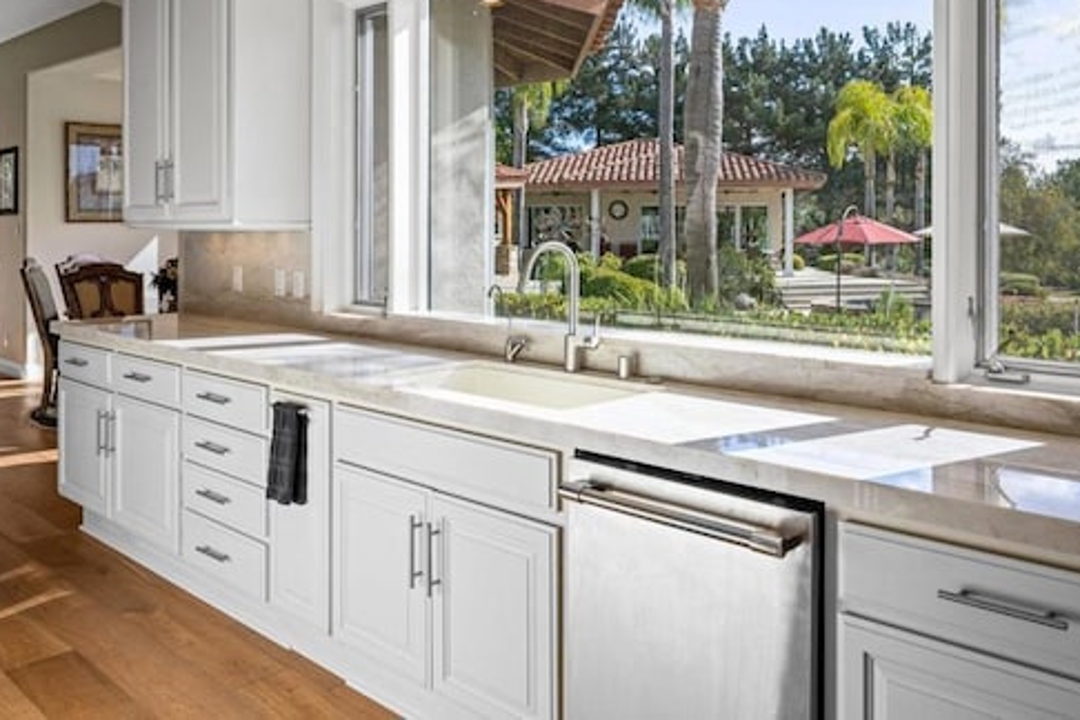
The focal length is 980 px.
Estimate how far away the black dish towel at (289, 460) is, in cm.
281.1
